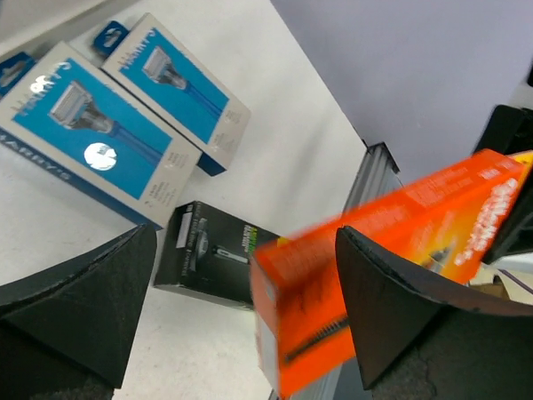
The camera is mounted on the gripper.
> Along the direction of approach, how far does the orange pack located at 441,221 lie ahead of the tips? Give it in inches. Format: JSON
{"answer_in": 1.0}
> Left or right: which way must the jaws travel to line up with the orange pack located at 441,221? Format: JSON
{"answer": "right"}
